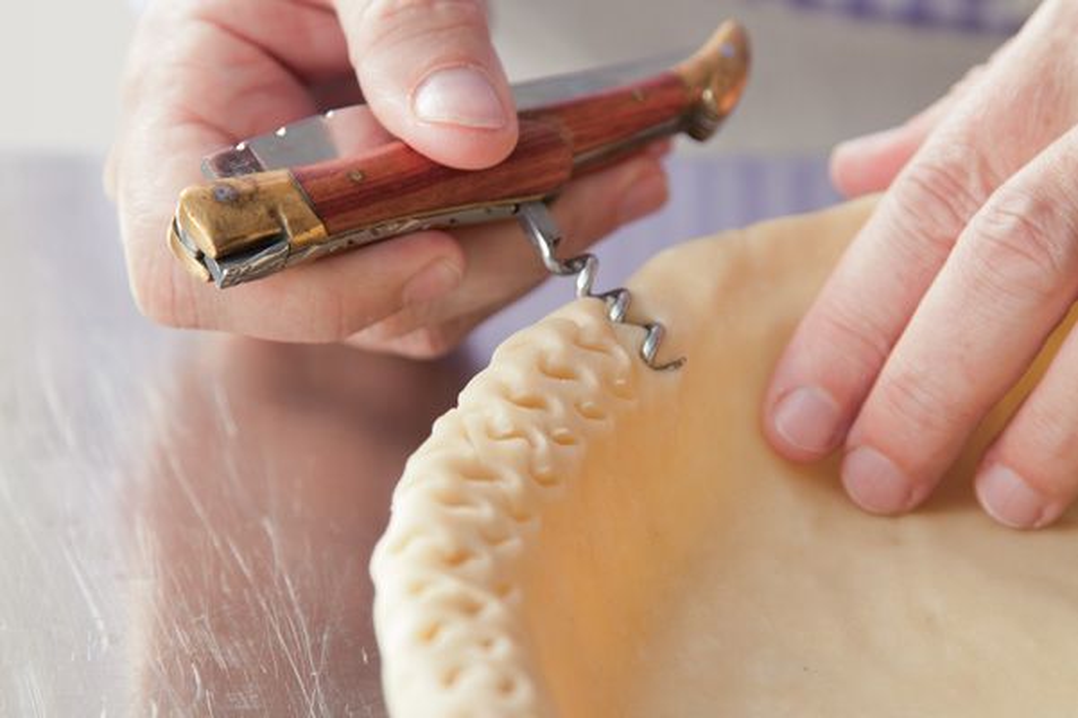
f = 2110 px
Question: Measure the width of the metal bolster near (243, 227) from the image.
(1) 1.8 centimetres (2) 3.1 centimetres
Answer: (1) 1.8 centimetres

Question: How far does the wooden handle near (433, 189) extend at its longest?
(1) 11.2 centimetres (2) 51.0 centimetres (3) 30.8 centimetres (4) 18.6 centimetres
Answer: (1) 11.2 centimetres

Question: What would a ruler say the metal bolster near (243, 227) is, lengthwise?
(1) 2.6 centimetres (2) 1.4 centimetres (3) 0.4 centimetres (4) 0.8 centimetres
Answer: (1) 2.6 centimetres

Question: Report the depth value at the metal corkscrew spiral.
(1) 60.7 centimetres (2) 39.9 centimetres (3) 92.2 centimetres (4) 140.2 centimetres
Answer: (2) 39.9 centimetres

